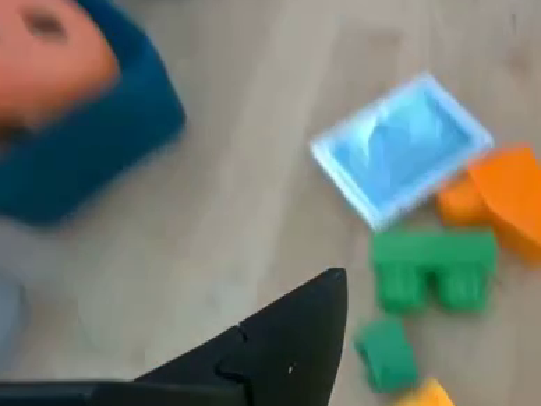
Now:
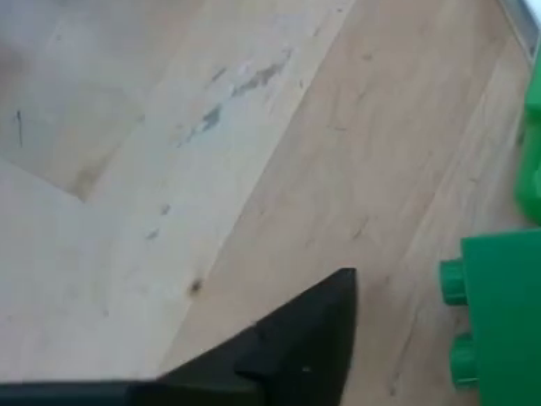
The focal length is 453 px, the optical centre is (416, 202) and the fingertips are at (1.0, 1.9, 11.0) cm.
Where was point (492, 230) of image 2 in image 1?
[373, 319]
